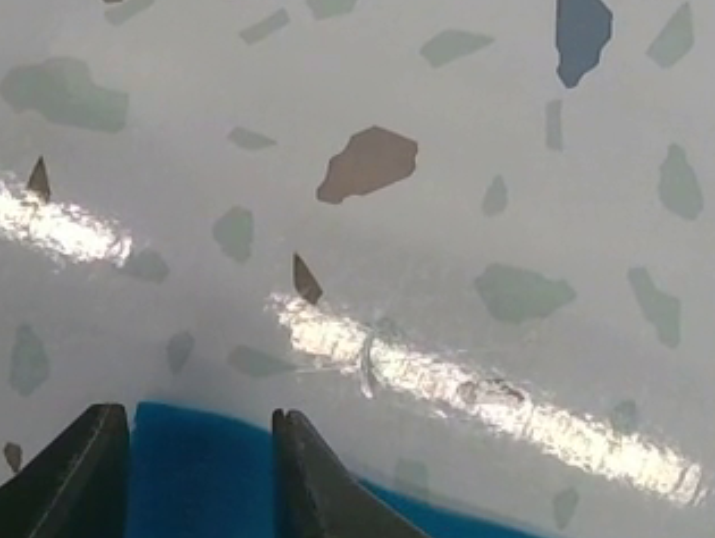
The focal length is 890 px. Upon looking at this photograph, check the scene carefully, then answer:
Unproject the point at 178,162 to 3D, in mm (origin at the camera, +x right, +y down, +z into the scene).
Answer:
(-37, -22, 177)

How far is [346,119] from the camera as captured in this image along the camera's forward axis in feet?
0.602

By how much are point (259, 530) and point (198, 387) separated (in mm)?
32

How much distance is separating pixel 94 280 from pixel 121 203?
17 millimetres

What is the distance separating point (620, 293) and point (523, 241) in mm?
24

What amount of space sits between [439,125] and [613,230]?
0.043m

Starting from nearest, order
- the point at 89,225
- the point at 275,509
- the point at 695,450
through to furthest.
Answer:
the point at 275,509, the point at 89,225, the point at 695,450

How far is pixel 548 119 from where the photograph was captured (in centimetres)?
19.1

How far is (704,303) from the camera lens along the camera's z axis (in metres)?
0.196

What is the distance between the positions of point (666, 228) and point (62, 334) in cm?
12.8

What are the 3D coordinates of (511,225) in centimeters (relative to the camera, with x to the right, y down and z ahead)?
(3.1, -0.9, 18.9)

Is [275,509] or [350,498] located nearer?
[350,498]

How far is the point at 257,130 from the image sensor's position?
180 mm

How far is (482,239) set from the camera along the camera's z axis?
0.188m

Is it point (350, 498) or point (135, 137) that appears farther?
point (135, 137)

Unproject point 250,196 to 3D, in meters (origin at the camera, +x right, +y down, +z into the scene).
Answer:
(-0.022, -0.015, 0.180)

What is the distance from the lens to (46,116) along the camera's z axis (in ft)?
0.567

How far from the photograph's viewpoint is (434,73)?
0.187 m

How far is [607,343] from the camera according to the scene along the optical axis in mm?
192

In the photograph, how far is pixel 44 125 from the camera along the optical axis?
17.3 cm

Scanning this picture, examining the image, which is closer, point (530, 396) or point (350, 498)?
point (350, 498)

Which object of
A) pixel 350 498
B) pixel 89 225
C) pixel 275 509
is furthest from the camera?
pixel 89 225

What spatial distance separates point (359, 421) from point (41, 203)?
7.8 cm
